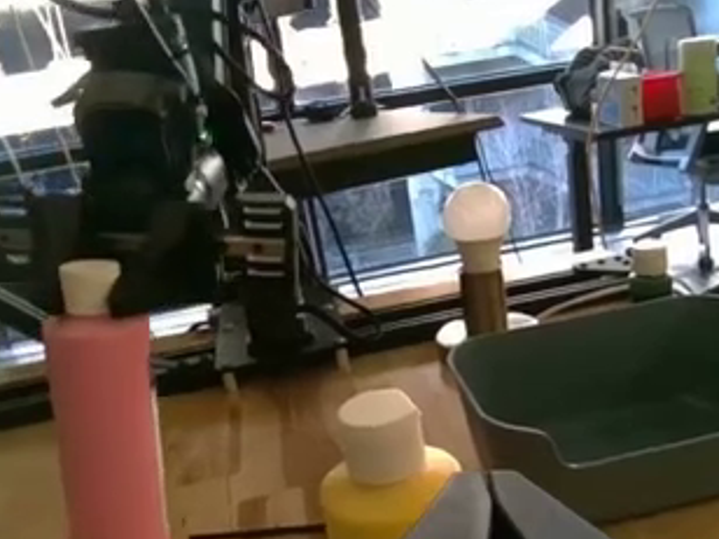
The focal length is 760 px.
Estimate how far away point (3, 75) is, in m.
3.19
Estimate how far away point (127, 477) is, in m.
0.38
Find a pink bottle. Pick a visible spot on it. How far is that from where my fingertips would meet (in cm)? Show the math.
Where the fingertips would meet: at (499, 495), depth ≈ 10.9 cm
Pink bottle: at (96, 346), depth ≈ 35.8 cm
Forward = object depth - fingertip depth = 35.8 - 10.9 = 24.9 cm
Right of the fingertips ≈ -16.7 cm
Down from the fingertips ≈ -2.8 cm
Total distance = √(forward² + right² + down²) = √(24.9² + (-16.7)² + (-2.8)²) = 30.1 cm
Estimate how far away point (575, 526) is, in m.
0.08
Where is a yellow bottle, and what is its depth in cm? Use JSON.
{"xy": [381, 486], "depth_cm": 24.7}
